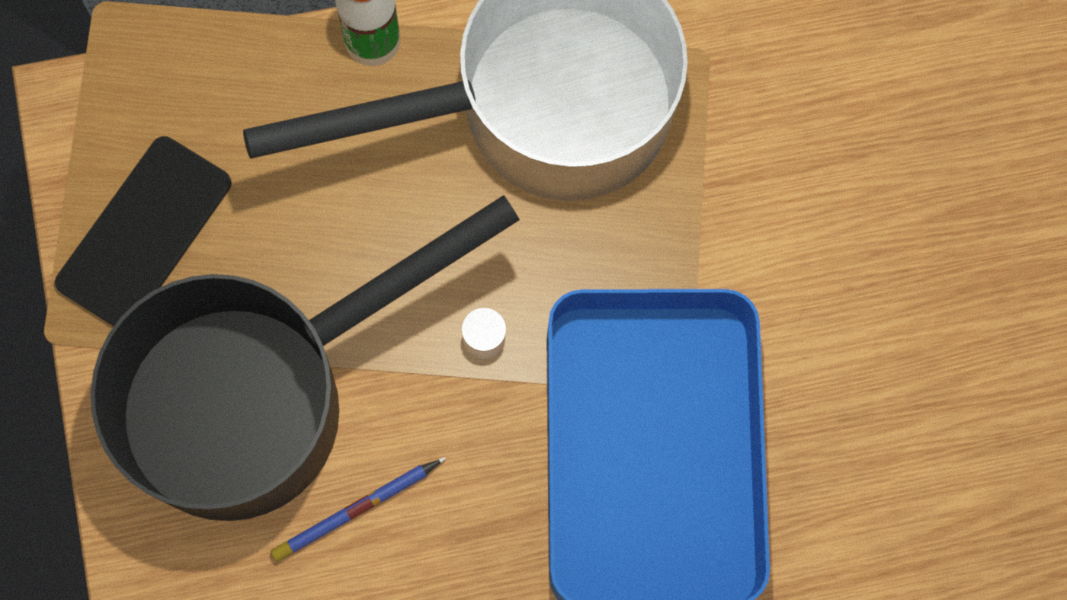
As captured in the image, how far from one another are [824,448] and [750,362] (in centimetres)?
8.7

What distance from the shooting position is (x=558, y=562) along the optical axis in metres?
1.278

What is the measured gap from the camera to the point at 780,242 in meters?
1.346

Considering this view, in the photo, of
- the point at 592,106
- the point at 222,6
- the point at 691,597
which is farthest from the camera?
the point at 222,6

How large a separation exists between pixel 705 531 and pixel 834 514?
10.0 cm

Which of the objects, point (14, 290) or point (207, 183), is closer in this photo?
point (207, 183)

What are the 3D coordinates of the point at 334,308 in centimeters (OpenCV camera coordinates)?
(-14.3, 0.6, 122.6)

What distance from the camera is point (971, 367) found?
132.5 cm

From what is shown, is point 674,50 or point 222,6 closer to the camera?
point 674,50

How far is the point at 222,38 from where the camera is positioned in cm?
137.8

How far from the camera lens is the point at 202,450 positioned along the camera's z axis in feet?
4.242

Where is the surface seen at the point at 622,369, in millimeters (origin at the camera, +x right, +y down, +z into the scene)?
(68, 54, 1315)

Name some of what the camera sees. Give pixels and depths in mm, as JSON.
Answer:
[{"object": "pen", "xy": [353, 510], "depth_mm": 1279}, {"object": "cylinder", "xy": [484, 333], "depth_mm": 1292}]

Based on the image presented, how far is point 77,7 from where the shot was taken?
84.09 inches

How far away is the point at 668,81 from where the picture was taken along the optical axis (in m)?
1.358

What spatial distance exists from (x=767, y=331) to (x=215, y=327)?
1.402 ft

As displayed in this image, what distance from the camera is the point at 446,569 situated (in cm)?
128.0

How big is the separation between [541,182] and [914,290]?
1.001 feet
